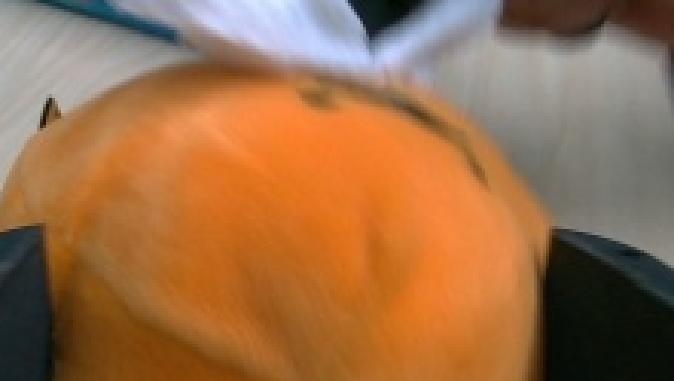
Depth reading at the point at [635, 321]? Tell me briefly. The camera is 8.3 cm from the point at [635, 321].
The point at [330, 169] is how far from the camera? Tell me briefly. About 8.6 cm from the camera.
Give the 3D distance separating the point at [443, 117] and the point at [471, 236]. Tell me briefly. Around 2.3 cm, point to point.
Please tell me the depth of the point at [611, 111] as seen from the camera. Tell me briefly. About 35.2 cm from the camera.
Does the point at [443, 117] lie farther from the camera than the point at [38, 41]? No
whats closer to the camera the point at [471, 236] or the point at [105, 47]
Tell me briefly. Closer: the point at [471, 236]
What is the direct line distance between the point at [635, 321] and the point at [611, 111]? Tell me briefly. They're about 29.1 cm apart.
